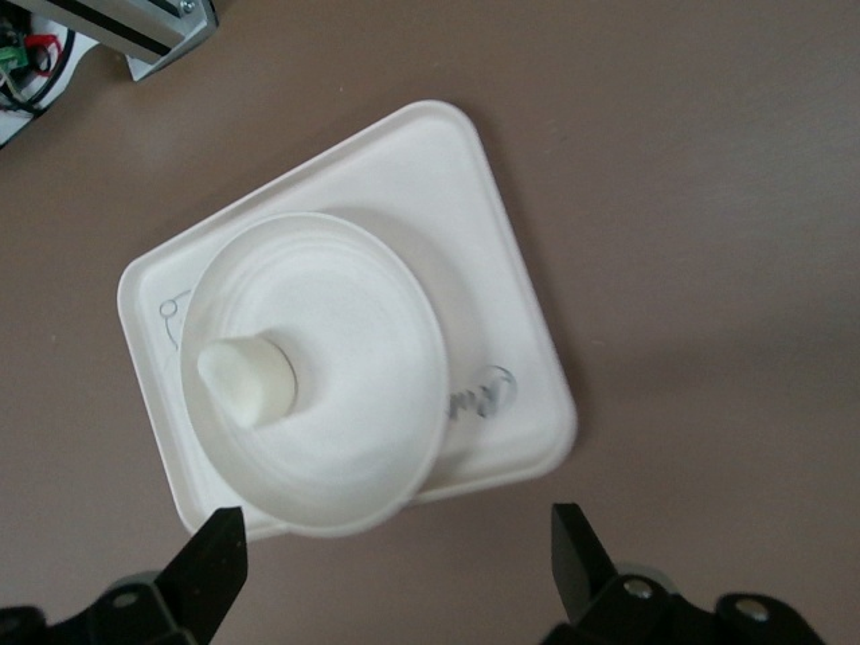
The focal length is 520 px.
**Were the bun at (249, 380) exchanged with an item placed at the very middle of the picture, in which direction, right or left, would the bun at (249, 380) be carried?**
right

**The bun at (249, 380) never gets reached by a sideways scan starting at the image centre if the scan goes which way, right or left?**
right

